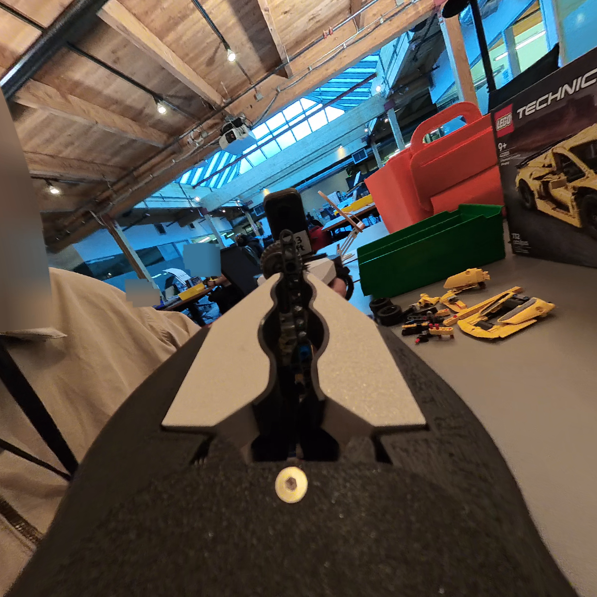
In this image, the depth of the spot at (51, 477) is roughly 25.9 cm.
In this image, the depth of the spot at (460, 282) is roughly 46.8 cm.
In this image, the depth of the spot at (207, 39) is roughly 339.9 cm.
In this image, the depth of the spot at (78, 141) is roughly 386.3 cm.
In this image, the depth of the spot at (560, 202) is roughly 38.7 cm.
